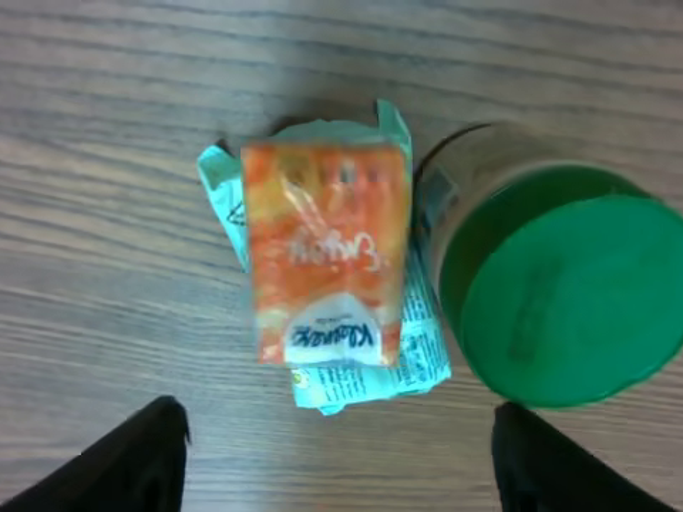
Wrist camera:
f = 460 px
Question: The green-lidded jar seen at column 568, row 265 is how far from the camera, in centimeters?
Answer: Somewhere near 11.3 centimeters.

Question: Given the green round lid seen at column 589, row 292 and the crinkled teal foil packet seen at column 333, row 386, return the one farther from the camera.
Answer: Farther: the crinkled teal foil packet

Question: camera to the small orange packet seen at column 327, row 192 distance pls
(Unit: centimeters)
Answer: Somewhere near 12.9 centimeters.

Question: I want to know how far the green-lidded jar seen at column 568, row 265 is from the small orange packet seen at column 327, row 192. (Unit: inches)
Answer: The distance is about 2.6 inches.

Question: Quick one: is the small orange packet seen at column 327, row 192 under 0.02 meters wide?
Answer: No.

